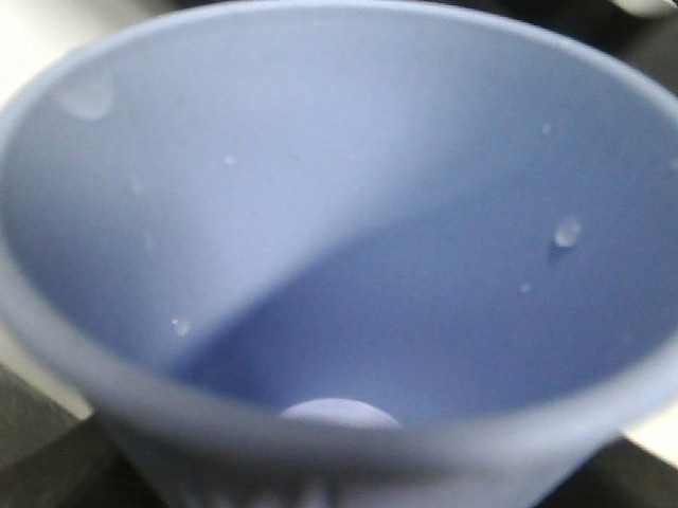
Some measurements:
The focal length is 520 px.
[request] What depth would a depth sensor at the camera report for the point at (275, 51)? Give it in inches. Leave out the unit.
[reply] 3.3
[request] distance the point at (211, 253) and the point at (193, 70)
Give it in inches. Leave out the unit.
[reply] 1.3
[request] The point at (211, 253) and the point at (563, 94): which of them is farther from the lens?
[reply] point at (211, 253)
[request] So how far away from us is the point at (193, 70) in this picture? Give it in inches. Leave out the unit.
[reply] 3.1
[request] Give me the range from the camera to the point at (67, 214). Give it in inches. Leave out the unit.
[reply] 2.8
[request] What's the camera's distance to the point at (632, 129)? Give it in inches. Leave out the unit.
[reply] 2.7
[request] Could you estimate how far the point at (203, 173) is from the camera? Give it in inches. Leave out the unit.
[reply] 3.5
